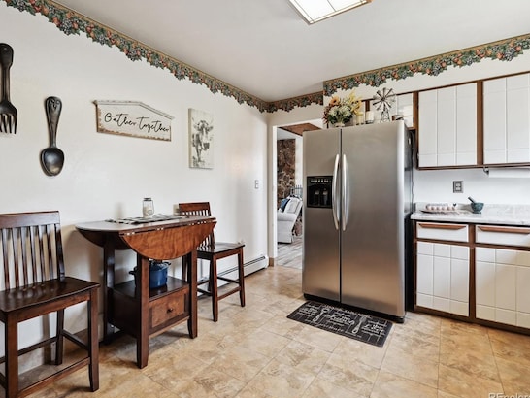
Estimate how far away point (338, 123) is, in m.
2.688
